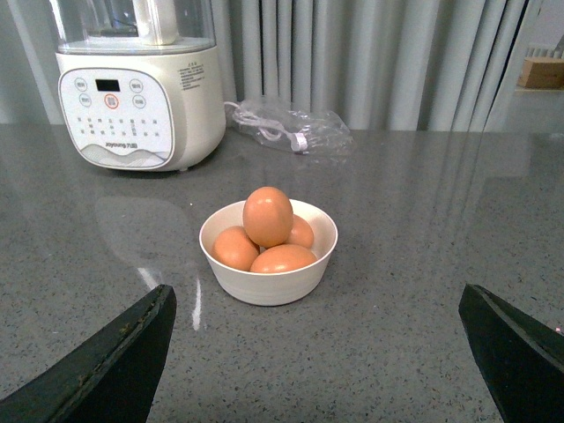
To be level with the white bowl at [269, 289], the gripper must still advance 13 centimetres.
In the photo, the egg at [269, 216] is found to the left of the gripper.
The approach-axis offset between the TCP and the egg at [269, 216] is 17 centimetres.
In this image, the white bowl at [269, 289] sits on the gripper's left.
